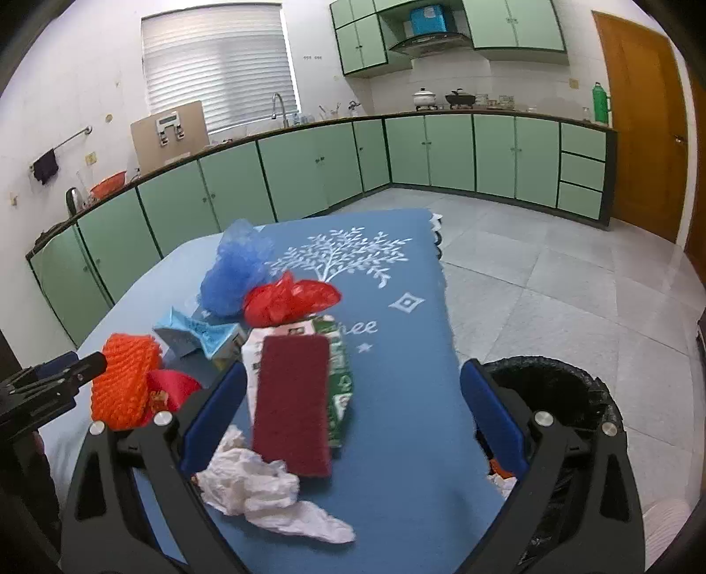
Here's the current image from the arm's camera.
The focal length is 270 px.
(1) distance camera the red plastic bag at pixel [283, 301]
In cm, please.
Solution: That's 20.4 cm.
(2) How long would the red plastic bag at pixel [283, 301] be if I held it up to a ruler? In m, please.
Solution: My estimate is 0.081 m.
